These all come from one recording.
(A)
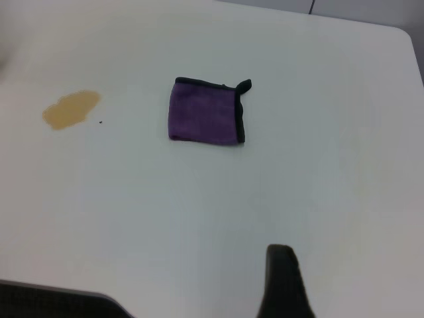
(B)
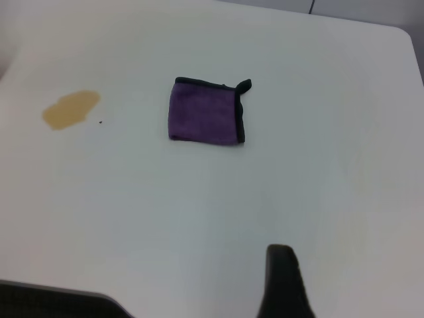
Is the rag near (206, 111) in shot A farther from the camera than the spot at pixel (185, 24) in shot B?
no
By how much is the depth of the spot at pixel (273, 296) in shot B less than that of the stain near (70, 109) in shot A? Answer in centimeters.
51.0cm
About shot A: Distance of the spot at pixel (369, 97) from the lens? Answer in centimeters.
66.8cm
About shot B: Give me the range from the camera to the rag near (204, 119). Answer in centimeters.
59.8cm
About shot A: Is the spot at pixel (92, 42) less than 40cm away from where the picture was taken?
no
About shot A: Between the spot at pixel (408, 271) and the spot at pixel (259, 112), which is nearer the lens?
the spot at pixel (408, 271)
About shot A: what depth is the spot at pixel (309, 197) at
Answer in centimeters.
55.2cm
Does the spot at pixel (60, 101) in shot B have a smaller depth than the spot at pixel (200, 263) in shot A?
no
